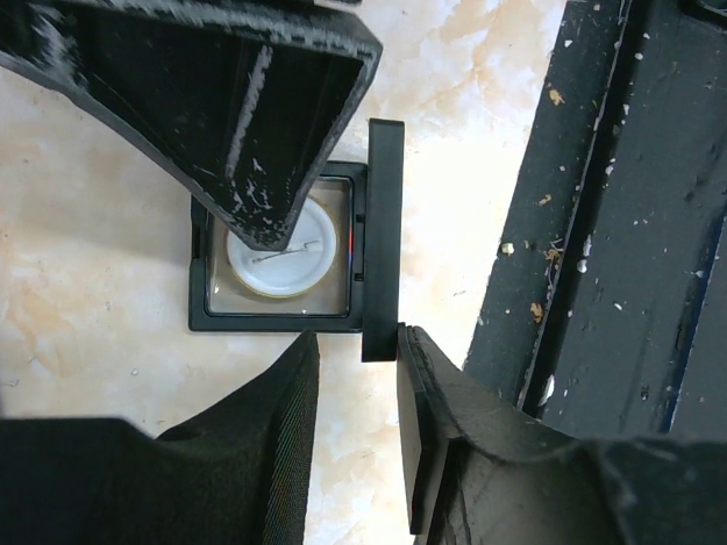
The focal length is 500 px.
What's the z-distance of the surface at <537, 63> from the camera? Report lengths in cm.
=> 22.5
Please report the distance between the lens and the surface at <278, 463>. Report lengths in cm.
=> 7.7
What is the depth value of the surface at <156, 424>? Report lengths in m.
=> 0.204
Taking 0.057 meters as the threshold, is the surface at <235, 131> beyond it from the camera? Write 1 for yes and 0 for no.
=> 1
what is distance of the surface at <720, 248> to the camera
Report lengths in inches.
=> 9.2
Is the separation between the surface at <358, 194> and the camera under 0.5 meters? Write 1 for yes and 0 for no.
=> 1
